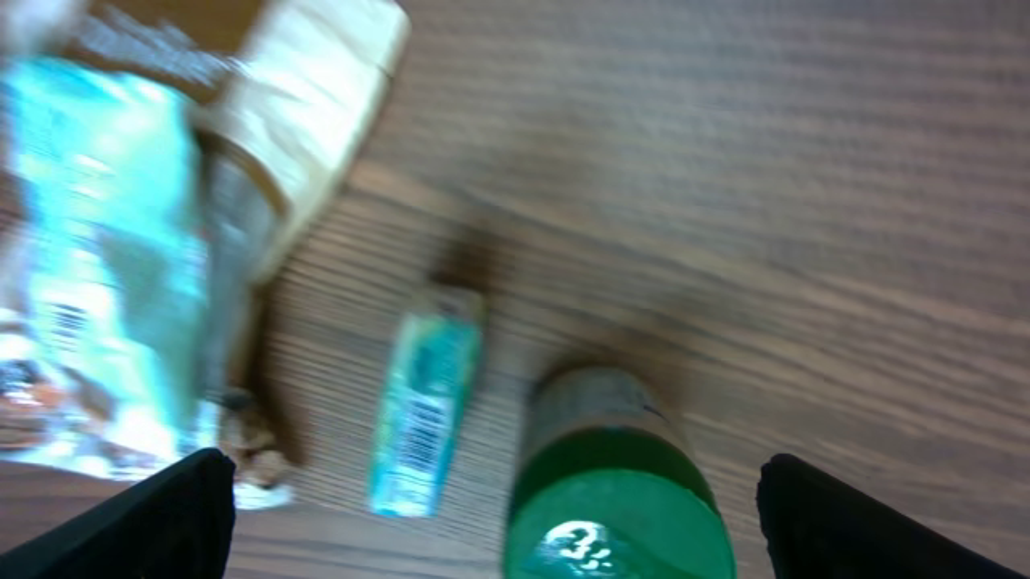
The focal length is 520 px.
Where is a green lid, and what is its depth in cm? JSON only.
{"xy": [613, 523], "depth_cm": 14.2}
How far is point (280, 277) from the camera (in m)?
0.228
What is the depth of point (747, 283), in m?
0.209
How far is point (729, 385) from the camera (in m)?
0.217
